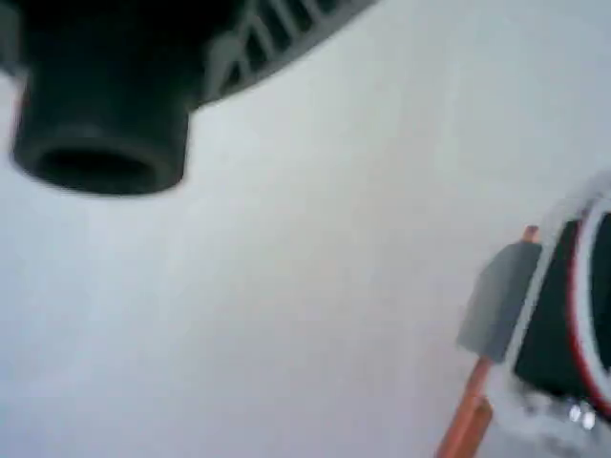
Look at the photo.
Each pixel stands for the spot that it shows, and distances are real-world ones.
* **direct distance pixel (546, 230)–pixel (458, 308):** 67 mm
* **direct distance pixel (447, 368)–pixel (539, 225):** 98 mm
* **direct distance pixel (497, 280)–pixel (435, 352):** 55 mm
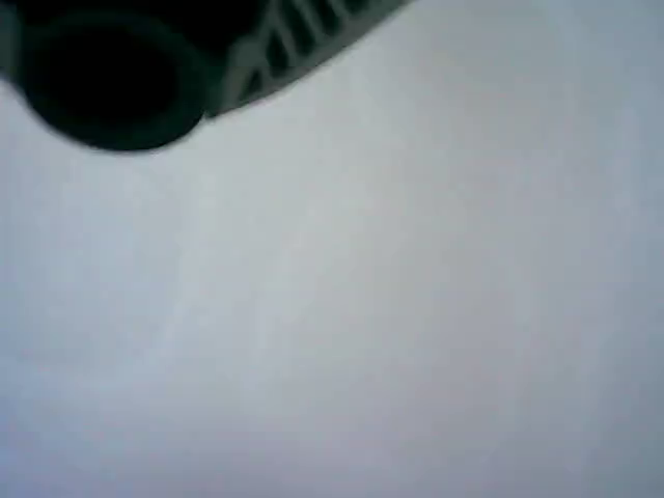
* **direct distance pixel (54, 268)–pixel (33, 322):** 35 mm
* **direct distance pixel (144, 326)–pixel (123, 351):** 20 mm
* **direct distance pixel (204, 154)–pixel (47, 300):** 114 mm
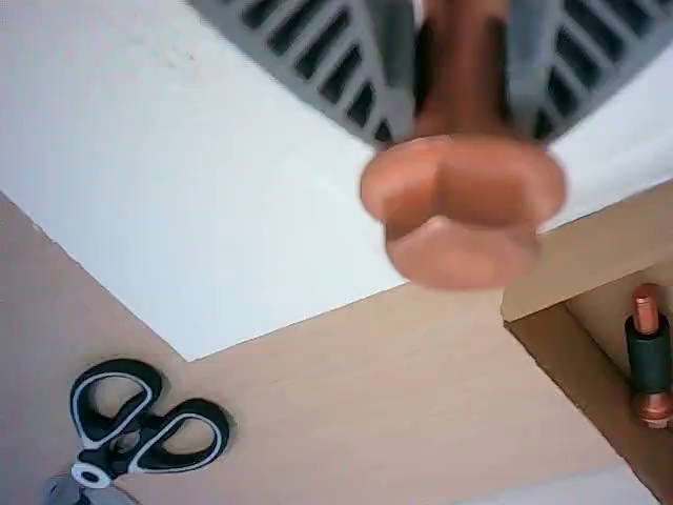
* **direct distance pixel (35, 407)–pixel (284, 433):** 156 mm
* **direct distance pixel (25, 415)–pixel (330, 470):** 195 mm
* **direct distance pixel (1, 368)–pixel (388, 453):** 244 mm
